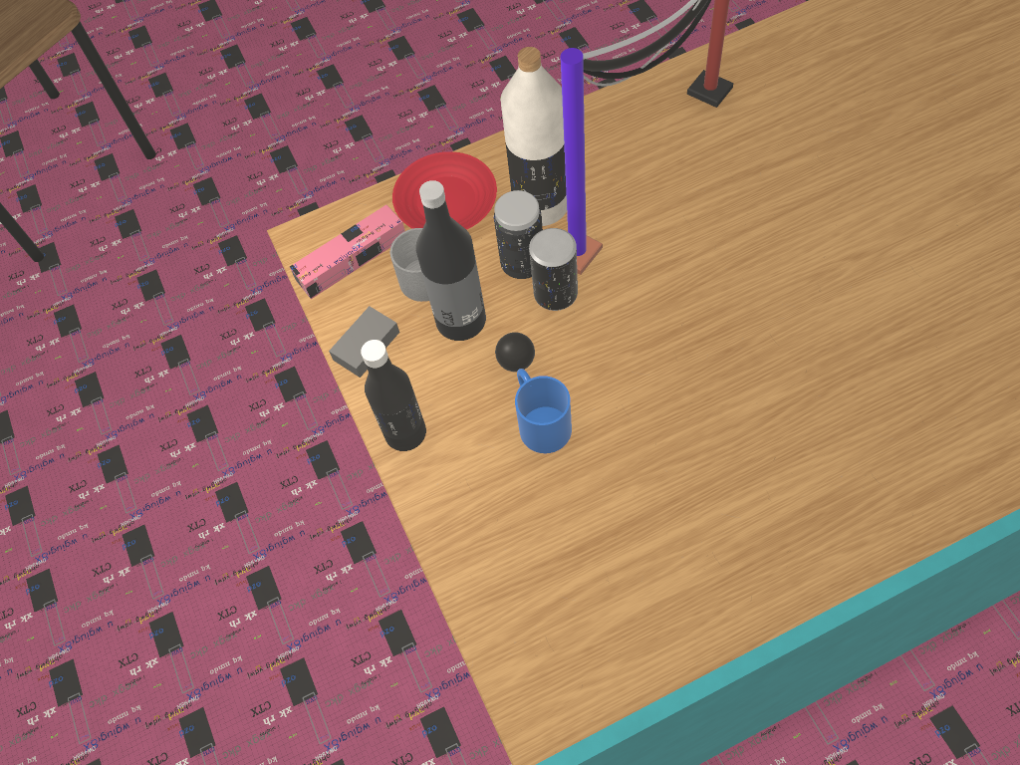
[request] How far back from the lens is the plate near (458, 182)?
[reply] 1.62 m
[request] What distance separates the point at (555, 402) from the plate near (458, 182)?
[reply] 0.44 m
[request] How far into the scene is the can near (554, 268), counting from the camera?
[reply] 1.40 m
